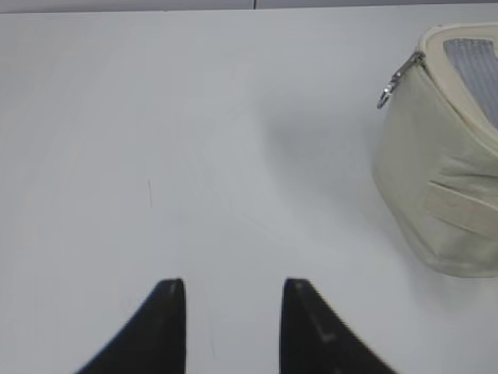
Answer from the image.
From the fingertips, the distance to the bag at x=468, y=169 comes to 24.9cm.
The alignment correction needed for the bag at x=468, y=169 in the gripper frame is 14.6cm right and 3.9cm down.
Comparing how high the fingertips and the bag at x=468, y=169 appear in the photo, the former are lower.
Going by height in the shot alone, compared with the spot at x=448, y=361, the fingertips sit higher.
